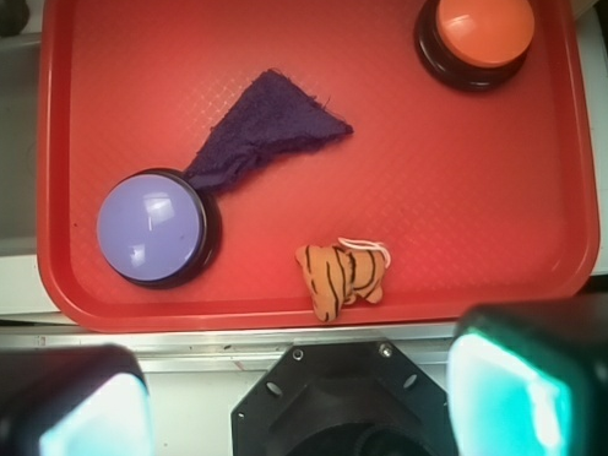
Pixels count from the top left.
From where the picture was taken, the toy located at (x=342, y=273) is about 26.0 cm away.
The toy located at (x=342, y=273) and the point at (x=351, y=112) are 12.5 cm apart.
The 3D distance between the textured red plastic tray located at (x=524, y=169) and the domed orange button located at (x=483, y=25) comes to 11.1 cm.
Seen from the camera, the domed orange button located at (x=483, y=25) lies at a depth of 27.5 cm.
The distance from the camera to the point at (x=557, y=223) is 30.0 cm.
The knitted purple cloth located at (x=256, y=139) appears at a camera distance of 27.3 cm.
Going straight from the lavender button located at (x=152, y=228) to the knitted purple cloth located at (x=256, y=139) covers 9.1 cm.
